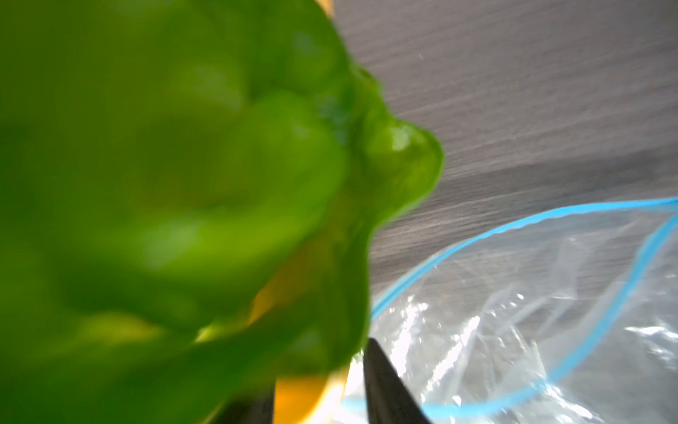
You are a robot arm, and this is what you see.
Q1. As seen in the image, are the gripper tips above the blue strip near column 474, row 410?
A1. Yes.

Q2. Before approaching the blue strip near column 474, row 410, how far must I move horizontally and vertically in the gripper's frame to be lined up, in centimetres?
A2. The gripper should go 9.6 cm to the right and 8.8 cm down.

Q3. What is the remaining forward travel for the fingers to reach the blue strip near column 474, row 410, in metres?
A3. Around 0.024 m to go.

